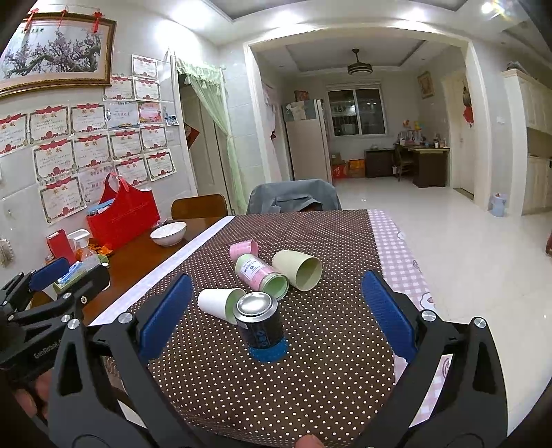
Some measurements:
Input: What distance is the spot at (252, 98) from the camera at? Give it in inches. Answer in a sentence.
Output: The spot at (252, 98) is at a depth of 89.7 inches.
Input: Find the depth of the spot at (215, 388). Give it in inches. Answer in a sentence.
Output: In this image, the depth of the spot at (215, 388) is roughly 9.0 inches.
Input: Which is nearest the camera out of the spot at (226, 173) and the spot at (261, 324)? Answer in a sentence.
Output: Looking at the spot at (226, 173) and the spot at (261, 324), what sits nearer the lens is the spot at (261, 324).
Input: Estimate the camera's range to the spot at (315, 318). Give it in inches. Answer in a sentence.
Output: In this image, the depth of the spot at (315, 318) is roughly 14.0 inches.
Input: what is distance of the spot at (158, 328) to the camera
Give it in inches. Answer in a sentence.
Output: By my estimate, the spot at (158, 328) is 2.8 inches from the camera.
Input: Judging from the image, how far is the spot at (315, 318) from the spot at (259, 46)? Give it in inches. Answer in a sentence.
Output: The distance from the spot at (315, 318) to the spot at (259, 46) is 114.0 inches.
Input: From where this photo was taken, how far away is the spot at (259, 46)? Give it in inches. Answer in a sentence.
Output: The spot at (259, 46) is at a depth of 82.0 inches.
